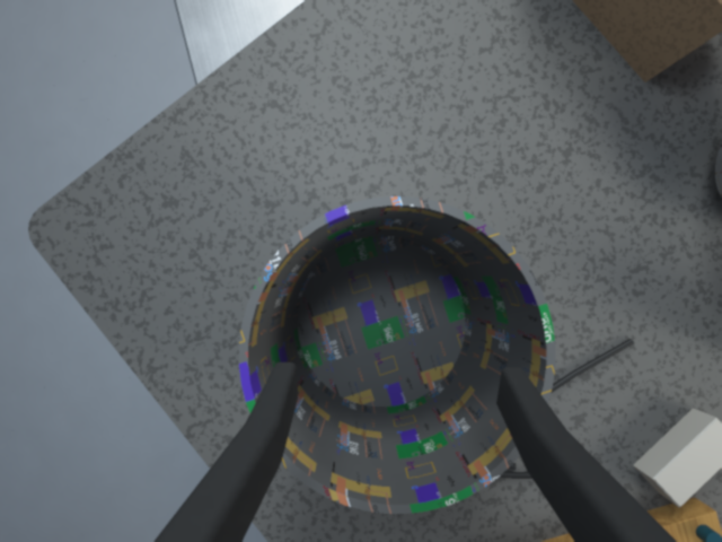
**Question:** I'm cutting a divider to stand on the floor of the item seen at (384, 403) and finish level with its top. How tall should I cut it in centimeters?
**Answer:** 10.5

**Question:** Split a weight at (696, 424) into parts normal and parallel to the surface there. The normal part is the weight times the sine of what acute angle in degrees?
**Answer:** 0

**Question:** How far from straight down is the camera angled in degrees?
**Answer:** 1

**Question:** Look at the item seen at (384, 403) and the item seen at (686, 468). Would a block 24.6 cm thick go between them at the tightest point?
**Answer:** no

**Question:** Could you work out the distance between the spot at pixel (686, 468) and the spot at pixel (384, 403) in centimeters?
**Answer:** 18.9

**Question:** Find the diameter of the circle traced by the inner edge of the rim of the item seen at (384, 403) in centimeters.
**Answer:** 11.8

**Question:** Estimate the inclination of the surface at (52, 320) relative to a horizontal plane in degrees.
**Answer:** 0

